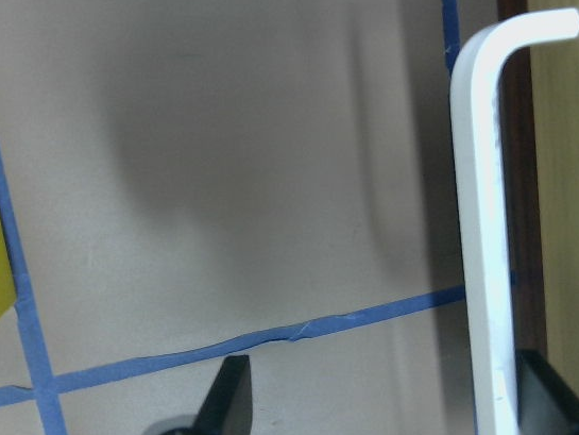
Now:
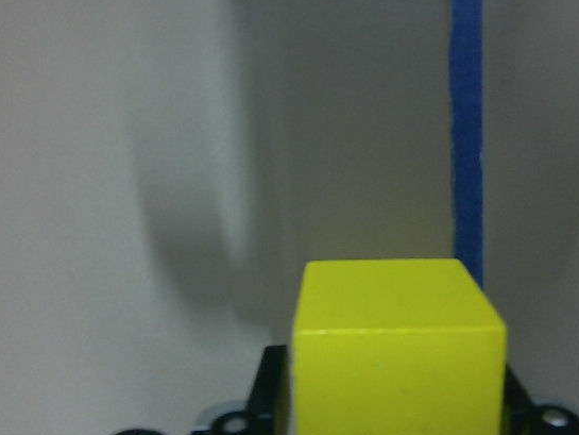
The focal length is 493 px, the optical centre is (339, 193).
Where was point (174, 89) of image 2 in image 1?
out of view
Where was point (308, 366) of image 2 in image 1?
out of view
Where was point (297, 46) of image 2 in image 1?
out of view
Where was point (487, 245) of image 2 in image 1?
[13, 189]
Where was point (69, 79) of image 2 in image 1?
out of view
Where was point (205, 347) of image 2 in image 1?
out of view
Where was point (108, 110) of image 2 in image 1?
out of view
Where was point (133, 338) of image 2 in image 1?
out of view
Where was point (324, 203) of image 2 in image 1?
out of view
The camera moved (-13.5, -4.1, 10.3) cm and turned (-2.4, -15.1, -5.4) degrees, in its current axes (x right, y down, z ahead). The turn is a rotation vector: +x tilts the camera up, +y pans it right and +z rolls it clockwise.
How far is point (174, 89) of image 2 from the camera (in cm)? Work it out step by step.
Match in image 1: out of view, so can't triangulate
Depth by eye ≈ 15.1 cm
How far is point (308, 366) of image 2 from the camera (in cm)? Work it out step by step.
Match in image 1: out of view, so can't triangulate
Depth by eye ≈ 11.9 cm
